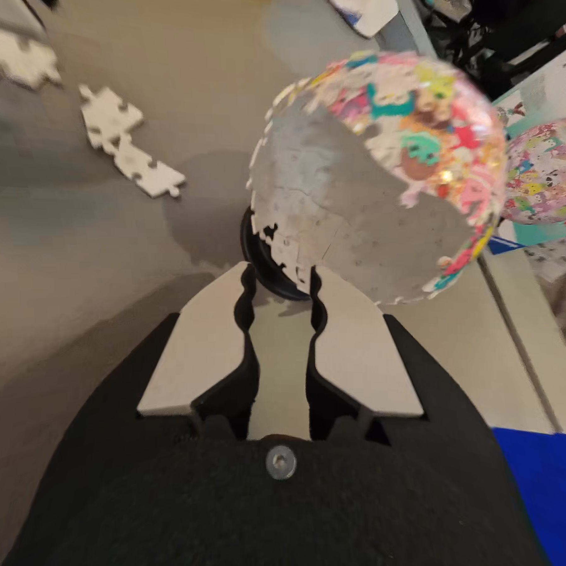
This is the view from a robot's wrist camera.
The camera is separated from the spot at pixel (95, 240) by 0.139 m.
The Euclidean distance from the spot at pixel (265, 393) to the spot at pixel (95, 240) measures 0.136 m.
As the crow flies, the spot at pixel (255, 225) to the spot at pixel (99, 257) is 0.088 m.
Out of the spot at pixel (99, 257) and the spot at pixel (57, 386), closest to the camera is the spot at pixel (57, 386).
